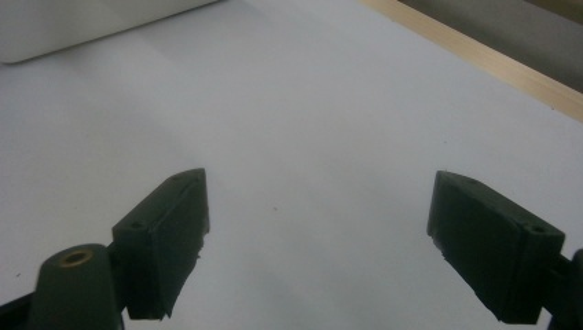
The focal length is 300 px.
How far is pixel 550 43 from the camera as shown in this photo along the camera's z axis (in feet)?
5.339

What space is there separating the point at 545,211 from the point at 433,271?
0.342 ft

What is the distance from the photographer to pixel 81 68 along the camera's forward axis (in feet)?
0.892

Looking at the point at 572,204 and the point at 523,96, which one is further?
the point at 523,96

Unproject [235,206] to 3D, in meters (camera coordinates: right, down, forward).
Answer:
(-0.038, 0.029, 0.204)

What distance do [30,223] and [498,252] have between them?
0.805 feet

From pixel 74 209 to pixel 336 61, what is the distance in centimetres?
25.6

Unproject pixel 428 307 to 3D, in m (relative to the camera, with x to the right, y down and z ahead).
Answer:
(0.080, 0.083, 0.173)

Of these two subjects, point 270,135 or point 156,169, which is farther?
point 270,135

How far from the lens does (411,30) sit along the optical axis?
0.345m

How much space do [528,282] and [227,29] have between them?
1.089ft

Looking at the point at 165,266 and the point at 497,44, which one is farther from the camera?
the point at 497,44

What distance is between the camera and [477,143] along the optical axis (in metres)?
0.250

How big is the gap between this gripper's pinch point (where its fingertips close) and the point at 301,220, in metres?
0.095

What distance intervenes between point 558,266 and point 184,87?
0.887 feet

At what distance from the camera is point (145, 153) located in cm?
22.4

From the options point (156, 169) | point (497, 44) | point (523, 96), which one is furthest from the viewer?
point (497, 44)

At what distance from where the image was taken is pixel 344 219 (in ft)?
0.669

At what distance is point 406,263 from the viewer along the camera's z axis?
0.188 meters

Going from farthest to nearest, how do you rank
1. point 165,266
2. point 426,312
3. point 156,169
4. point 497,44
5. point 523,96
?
1. point 497,44
2. point 523,96
3. point 156,169
4. point 426,312
5. point 165,266

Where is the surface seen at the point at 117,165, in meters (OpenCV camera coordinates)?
(-0.127, 0.001, 0.217)

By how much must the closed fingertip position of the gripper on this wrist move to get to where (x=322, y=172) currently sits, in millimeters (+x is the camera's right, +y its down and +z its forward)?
(15, -1, 113)

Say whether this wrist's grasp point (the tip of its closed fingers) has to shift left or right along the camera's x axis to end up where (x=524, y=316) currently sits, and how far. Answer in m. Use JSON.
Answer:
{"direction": "right", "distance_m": 0.045}

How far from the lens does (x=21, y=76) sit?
260mm

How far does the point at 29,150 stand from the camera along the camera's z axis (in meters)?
0.218

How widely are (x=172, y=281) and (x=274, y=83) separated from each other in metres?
0.231

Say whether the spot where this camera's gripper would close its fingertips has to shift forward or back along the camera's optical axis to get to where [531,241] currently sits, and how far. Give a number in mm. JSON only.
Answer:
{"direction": "back", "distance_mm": 49}
